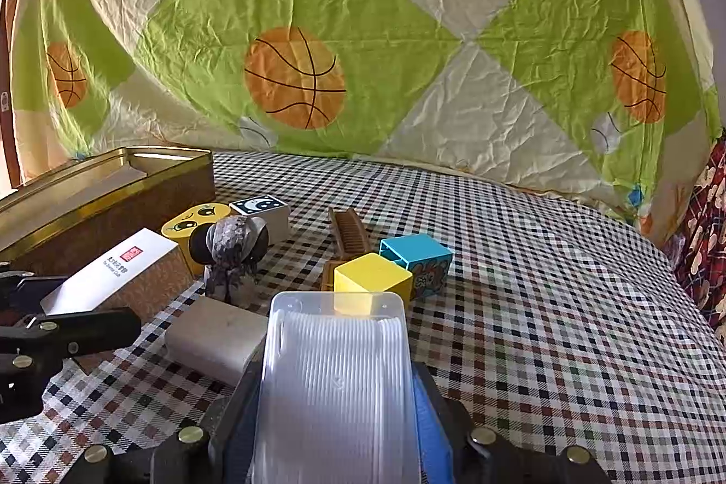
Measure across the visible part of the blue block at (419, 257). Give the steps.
True size ≈ 4.2 cm
Endpoints: (403, 236), (441, 287)
Size in the image = sqrt((441 - 403)^2 + (287 - 236)^2) = 64 px
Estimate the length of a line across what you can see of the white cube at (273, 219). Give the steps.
True size ≈ 4.4 cm
Endpoints: (248, 198), (290, 234)
Size in the image = sqrt((290 - 248)^2 + (234 - 198)^2) = 55 px
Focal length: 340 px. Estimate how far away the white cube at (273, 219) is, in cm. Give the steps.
Depth = focal length * true size / size in the image = 340 * 4.4 / 55 = 27.2 cm
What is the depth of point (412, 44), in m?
0.358
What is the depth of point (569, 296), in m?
0.228
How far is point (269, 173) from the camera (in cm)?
42.2
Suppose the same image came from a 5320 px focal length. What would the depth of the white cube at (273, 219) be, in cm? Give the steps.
Depth = focal length * true size / size in the image = 5320 * 4.4 / 55 = 425.6 cm
